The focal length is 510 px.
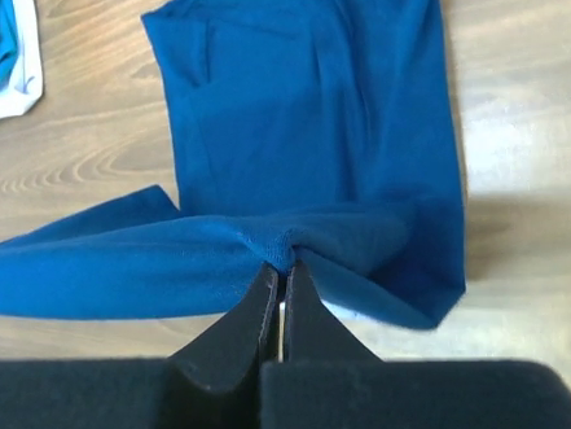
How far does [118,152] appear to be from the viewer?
1.576 ft

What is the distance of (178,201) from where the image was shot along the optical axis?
43.8 cm

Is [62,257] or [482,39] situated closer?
[62,257]

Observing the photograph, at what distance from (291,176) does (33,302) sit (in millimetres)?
198

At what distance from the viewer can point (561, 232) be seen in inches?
10.37

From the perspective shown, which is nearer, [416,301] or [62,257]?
[62,257]

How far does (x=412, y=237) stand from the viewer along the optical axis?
0.983 feet

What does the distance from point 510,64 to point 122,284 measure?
227 mm

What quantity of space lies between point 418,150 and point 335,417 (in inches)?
11.07

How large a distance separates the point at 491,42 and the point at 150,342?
15.01 inches

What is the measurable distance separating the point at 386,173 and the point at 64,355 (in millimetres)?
445

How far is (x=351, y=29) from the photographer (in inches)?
12.38

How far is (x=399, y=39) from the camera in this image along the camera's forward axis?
0.30m

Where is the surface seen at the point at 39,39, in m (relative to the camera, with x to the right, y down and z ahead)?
(-0.262, -0.186, 0.544)

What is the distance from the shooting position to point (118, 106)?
47.5 centimetres

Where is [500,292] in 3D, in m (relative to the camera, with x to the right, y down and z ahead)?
(0.123, 0.044, 0.286)

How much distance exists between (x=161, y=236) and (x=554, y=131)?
8.20 inches

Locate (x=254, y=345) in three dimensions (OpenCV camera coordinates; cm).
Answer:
(-0.5, 2.2, 8.6)

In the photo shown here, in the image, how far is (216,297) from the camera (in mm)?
169

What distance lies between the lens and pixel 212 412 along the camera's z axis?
0.150 ft

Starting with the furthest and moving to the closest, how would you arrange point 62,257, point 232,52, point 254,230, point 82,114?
point 82,114
point 232,52
point 62,257
point 254,230

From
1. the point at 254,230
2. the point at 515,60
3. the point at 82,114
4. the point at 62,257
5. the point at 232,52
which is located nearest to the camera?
the point at 254,230

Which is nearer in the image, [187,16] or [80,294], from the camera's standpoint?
[80,294]
